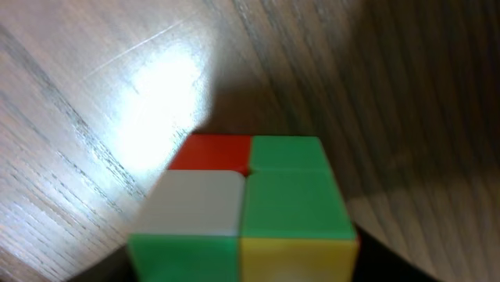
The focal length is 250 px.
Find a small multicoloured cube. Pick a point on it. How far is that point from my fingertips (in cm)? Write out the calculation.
Where the fingertips would meet: at (249, 231), depth ≈ 9.5 cm
Small multicoloured cube: at (244, 222), depth ≈ 5.6 cm
Forward = object depth - fingertip depth = 5.6 - 9.5 = -3.9 cm
Right of the fingertips ≈ -0.1 cm
Down from the fingertips ≈ -1.6 cm
Distance = sqrt(forward^2 + right^2 + down^2) = sqrt((-3.9)^2 + (-0.1)^2 + (-1.6)^2) = 4.2 cm
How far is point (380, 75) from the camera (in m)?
0.084
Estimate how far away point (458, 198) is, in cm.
10.4
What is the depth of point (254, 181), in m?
0.069
